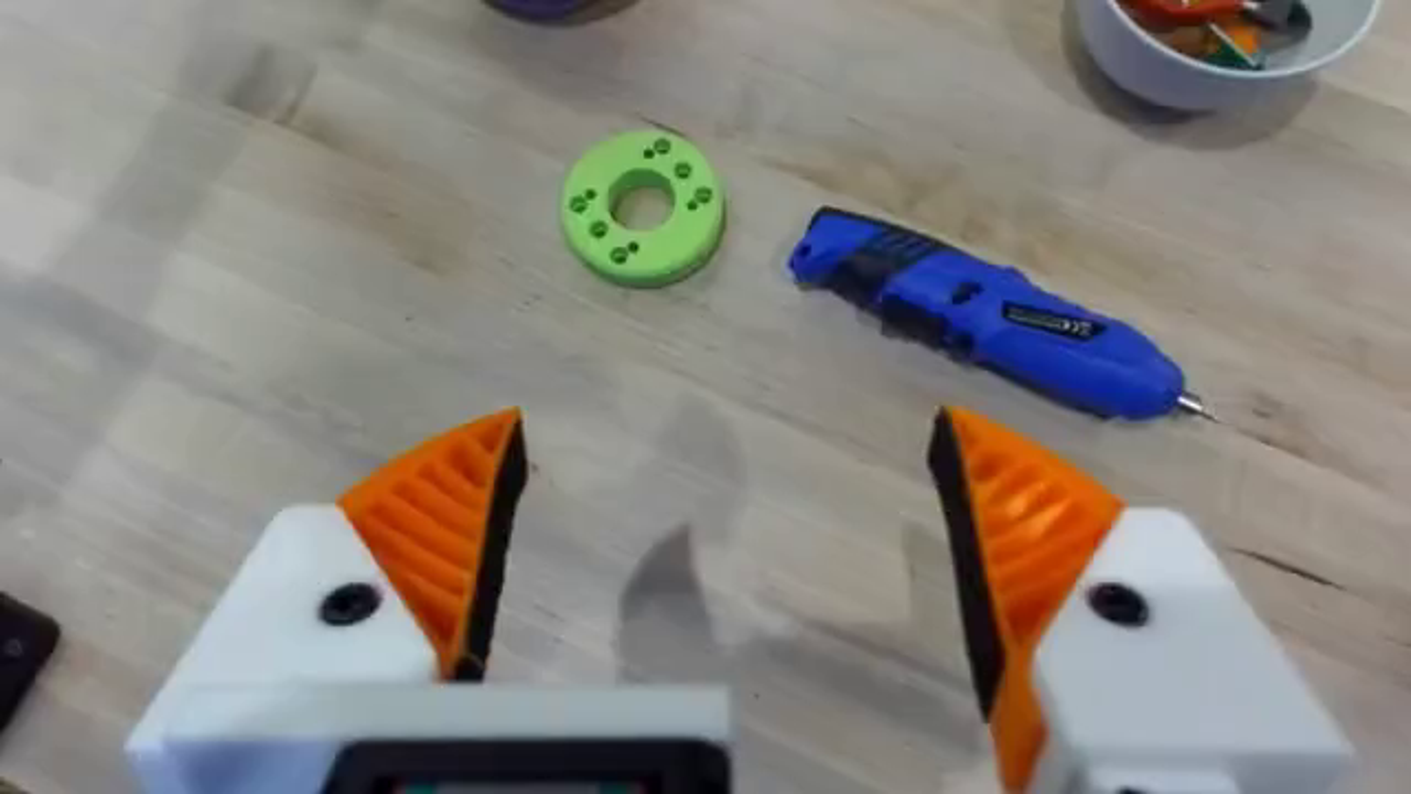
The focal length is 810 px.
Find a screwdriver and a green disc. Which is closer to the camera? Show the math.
Screwdriver: at (957, 301), depth ~ 40.6 cm
Green disc: at (649, 157), depth ~ 45.7 cm
Depths: 40.6 < 45.7
Closer to the camera: screwdriver
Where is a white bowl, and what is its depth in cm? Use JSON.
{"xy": [1169, 78], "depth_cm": 42.4}
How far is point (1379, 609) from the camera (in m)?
0.404
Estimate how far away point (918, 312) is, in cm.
41.4
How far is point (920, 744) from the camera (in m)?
0.391
